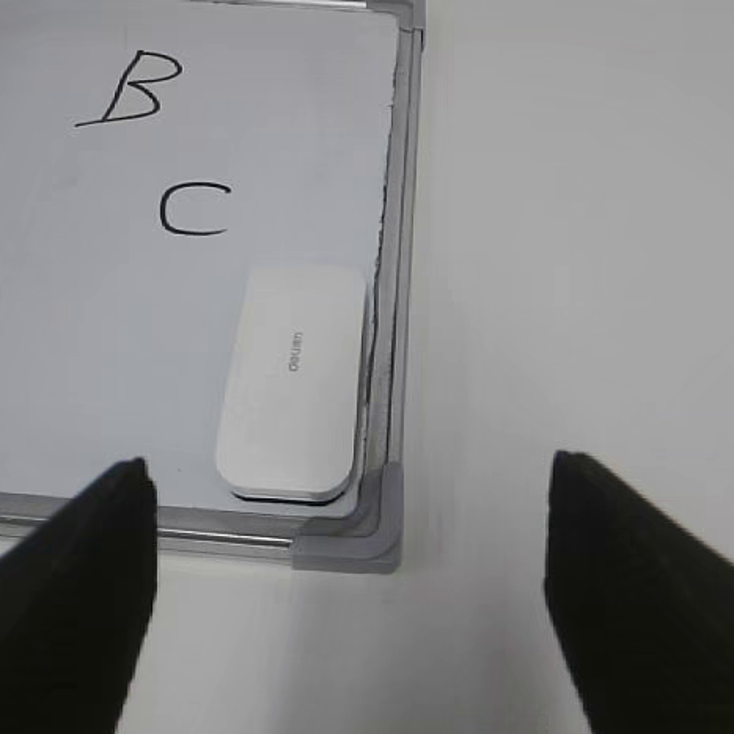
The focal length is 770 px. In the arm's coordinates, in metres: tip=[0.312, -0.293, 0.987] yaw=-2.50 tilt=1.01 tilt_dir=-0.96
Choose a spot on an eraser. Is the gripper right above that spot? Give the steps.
Eraser: pixel (293, 382)
Going straight down, the gripper lands at: (320, 718)
Error right in the image ≈ -0.014 m
Error up in the image ≈ 0.139 m
Image right, in the arm's axes = (cos(yaw), sin(yaw)) = (cos(-2.50), sin(-2.50)) = (-0.801, -0.598)
Image up, in the arm's axes = (-sin(yaw), cos(yaw)) = (0.598, -0.801)
Move = error right × image right + error up × image up = -0.014 × (-0.801, -0.598) + 0.139 × (0.598, -0.801) = (0.094, -0.103) m
New position = tip + move = (0.312, -0.293) + (0.094, -0.103) = (0.406, -0.396) m
Distance to move = √(0.094² + (-0.103)²) = 0.139 m
Lined up (within 0.02 m)? 0.139 ≥ 0.02, so no
